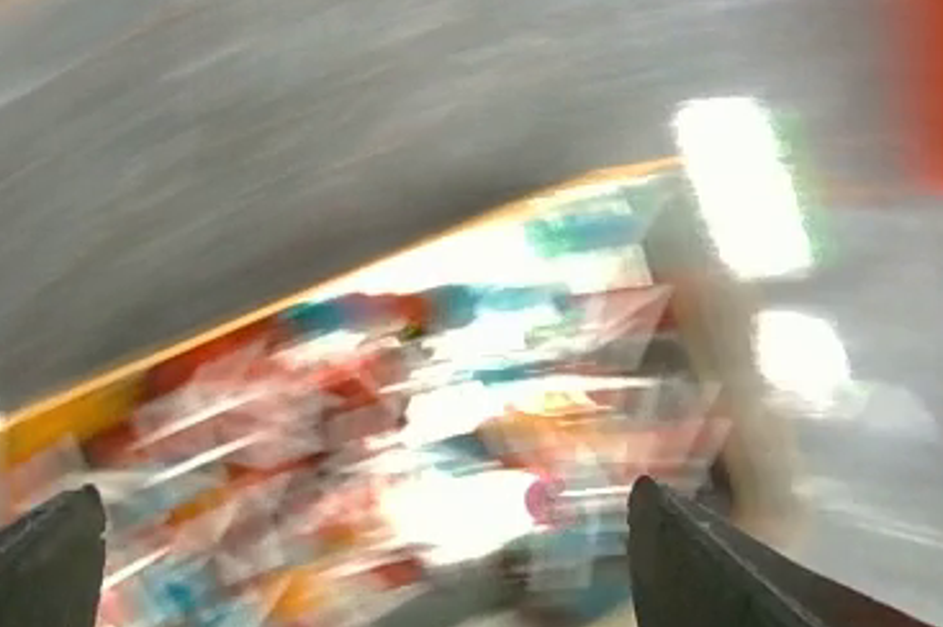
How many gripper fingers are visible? Two gripper fingers are visible.
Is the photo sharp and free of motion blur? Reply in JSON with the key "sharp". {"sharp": false}
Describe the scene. A motion-blurred view shows a jumble of colourful, shiny items, mostly red, white, orange and teal, that look like wrapped packets in a container. A grey surface surrounds them, with bright white glare on the right. Dark gripper fingers reach in from the bottom corners.
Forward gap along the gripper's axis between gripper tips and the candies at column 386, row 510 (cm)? ~8.0 cm
